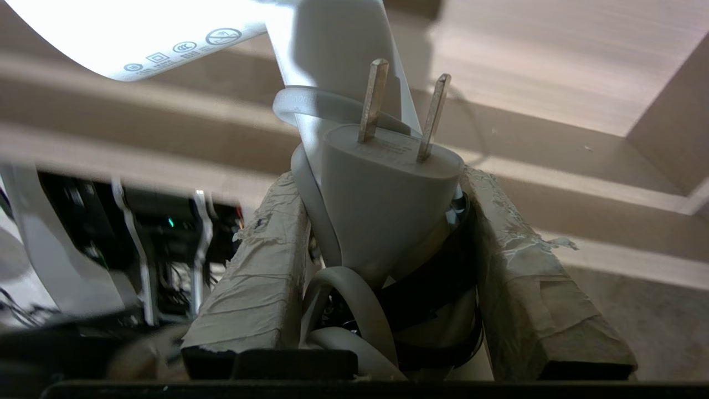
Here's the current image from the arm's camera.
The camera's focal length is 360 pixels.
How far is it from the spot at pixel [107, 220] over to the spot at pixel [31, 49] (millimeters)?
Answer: 323 millimeters.
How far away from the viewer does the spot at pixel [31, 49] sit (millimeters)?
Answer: 353 millimeters.
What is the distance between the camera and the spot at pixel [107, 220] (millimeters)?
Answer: 601 millimeters.
